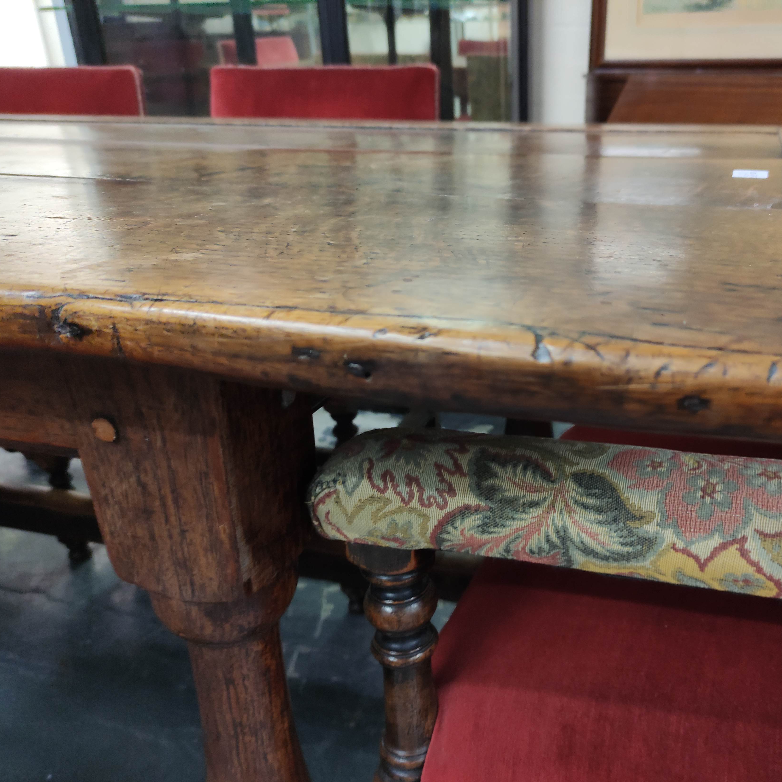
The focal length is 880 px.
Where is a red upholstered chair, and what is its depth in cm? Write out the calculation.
Location: (326, 91)
Edge pixels: (210, 91), (436, 93)
Apparent size = √((436 − 210)² + (93 − 91)²) = 226 px
Physical size ≈ 45.3 cm
Distance = focal length × physical size / apparent size = 880 × 45.3 / 226 = 176.4 cm
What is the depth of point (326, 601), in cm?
147.4
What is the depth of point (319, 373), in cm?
51.6
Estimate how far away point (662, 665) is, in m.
0.674
